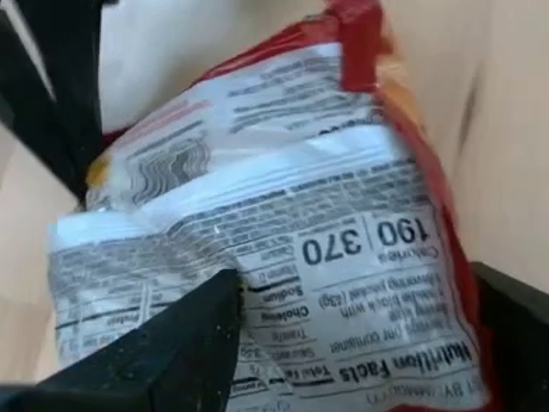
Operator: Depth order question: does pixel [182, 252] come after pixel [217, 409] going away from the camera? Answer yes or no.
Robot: Yes.
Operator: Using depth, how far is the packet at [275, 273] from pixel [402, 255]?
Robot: ~2.8 centimetres.
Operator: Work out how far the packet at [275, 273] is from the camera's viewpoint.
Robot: ~10.0 centimetres.
